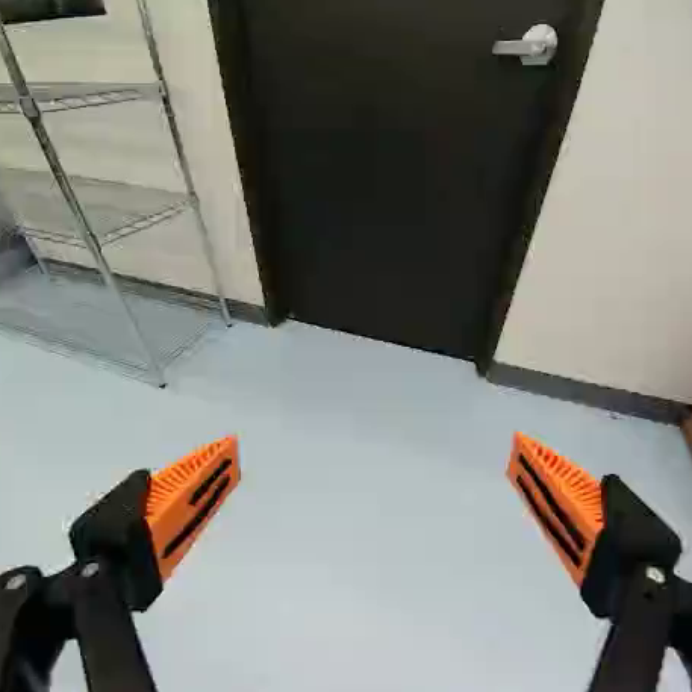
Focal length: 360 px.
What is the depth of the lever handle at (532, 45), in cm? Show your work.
Physical span ≈ 13.9 cm
Opposite edges: (494, 45), (556, 45)
Span in the image = 556 − 494 = 62 px
Depth = focal length × physical span ÷ span in the image = 360 × 13.9 ÷ 62 = 80.7 cm
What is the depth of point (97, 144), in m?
1.31
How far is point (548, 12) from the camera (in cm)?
79.7
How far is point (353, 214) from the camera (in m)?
1.26
